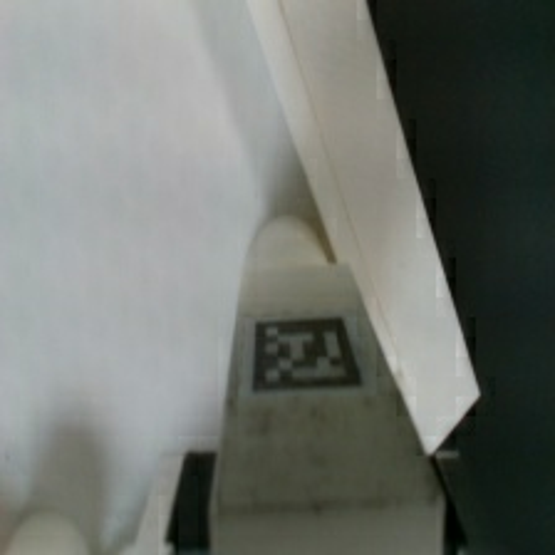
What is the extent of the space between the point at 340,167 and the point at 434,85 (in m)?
0.05

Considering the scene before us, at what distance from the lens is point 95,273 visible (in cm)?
13.6

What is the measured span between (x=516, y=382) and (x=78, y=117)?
177 mm

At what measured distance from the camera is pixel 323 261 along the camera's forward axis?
0.13 m

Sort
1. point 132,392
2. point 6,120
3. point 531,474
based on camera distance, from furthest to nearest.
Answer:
1. point 531,474
2. point 132,392
3. point 6,120

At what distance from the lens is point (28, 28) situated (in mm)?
121

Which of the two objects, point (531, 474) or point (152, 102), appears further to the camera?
point (531, 474)

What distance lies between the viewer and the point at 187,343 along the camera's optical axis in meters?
0.14

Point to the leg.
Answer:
(303, 417)

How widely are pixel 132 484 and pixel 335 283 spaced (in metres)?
0.10

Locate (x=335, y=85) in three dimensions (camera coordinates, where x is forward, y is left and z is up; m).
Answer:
(0.110, -0.015, 0.030)

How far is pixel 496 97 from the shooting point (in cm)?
14.4

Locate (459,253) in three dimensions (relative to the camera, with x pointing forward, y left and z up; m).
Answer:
(0.153, -0.069, 0.004)

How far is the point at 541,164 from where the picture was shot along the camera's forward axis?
15.0 cm

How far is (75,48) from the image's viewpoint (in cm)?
12.3

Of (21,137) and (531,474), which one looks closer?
(21,137)

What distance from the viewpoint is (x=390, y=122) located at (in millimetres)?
114

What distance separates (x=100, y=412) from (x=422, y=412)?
0.378ft
